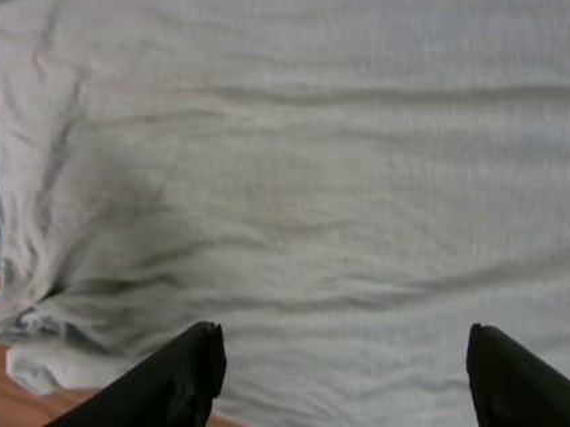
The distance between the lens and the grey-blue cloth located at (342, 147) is 268 mm.
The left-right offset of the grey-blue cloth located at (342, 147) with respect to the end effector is 3 mm to the left.
